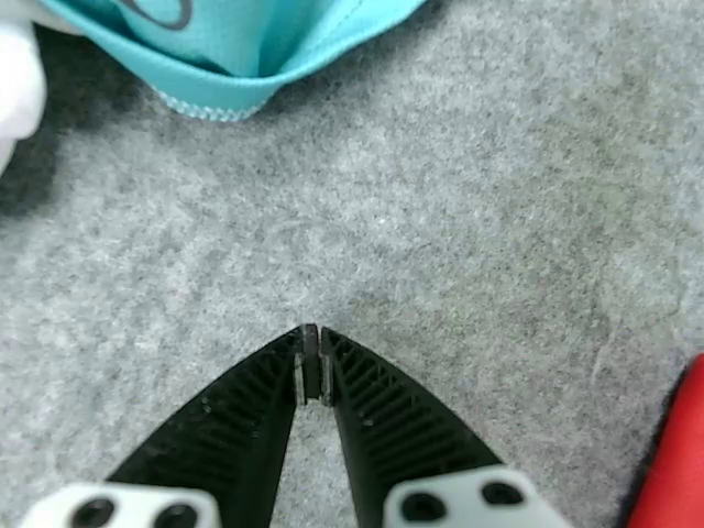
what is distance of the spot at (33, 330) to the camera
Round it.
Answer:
Roughly 13cm from the viewpoint.
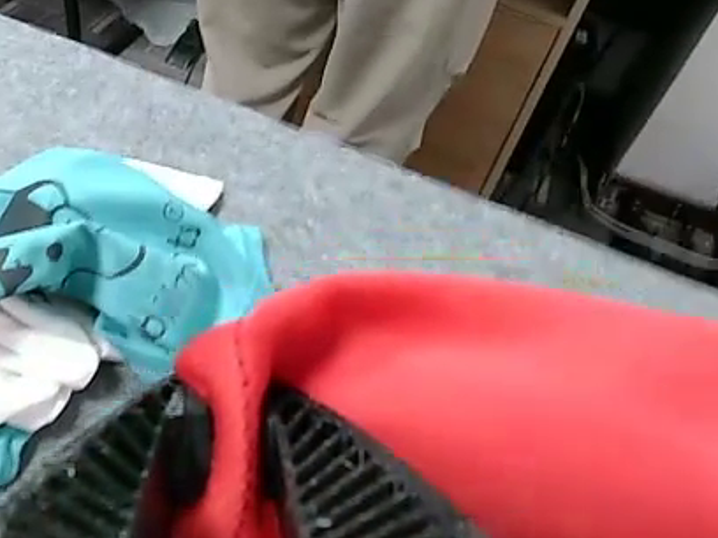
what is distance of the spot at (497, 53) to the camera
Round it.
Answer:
Roughly 104cm from the viewpoint.
